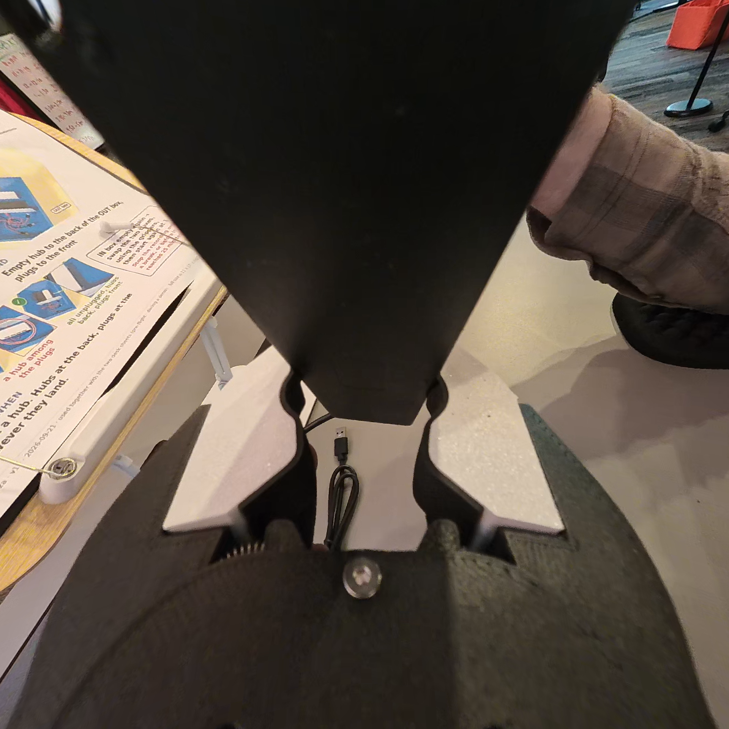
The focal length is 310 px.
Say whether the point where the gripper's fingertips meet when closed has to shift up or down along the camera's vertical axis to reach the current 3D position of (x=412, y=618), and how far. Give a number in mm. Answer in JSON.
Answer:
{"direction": "down", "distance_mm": 48}

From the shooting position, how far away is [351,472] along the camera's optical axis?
0.995 feet

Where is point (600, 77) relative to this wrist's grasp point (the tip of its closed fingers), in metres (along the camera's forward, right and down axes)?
(2.842, 2.302, -2.789)

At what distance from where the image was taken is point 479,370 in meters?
0.103

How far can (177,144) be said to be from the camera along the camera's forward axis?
0.038 metres

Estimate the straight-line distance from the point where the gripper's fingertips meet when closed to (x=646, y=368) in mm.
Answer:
324

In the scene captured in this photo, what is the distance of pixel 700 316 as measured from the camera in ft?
1.022

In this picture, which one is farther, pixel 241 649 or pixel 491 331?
pixel 491 331

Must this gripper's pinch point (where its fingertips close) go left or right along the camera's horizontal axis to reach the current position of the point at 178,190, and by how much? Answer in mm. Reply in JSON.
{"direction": "left", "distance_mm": 27}

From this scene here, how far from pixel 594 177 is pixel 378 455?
27.9cm

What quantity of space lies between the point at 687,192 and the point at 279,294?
11.01 inches

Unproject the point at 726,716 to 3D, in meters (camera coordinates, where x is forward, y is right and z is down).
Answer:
(0.171, 0.203, 0.197)

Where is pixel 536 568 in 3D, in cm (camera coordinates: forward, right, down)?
(5.3, 3.0, 3.6)

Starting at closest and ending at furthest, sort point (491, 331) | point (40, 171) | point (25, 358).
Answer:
point (25, 358), point (40, 171), point (491, 331)

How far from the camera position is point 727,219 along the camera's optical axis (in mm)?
209

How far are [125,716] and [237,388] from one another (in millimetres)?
69

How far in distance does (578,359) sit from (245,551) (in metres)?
0.370

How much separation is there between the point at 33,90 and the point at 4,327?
4.956 ft

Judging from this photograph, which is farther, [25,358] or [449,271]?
[25,358]

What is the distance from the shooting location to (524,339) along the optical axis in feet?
1.189

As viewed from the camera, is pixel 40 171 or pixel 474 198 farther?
pixel 40 171

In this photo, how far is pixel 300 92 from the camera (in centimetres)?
3.3

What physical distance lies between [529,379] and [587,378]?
5.4cm

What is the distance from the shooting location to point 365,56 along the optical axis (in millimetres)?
30

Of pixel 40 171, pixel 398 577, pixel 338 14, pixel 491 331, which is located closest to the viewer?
pixel 338 14

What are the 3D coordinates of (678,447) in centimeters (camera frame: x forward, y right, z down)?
(25.7, 26.4, 7.0)

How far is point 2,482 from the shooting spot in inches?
6.28
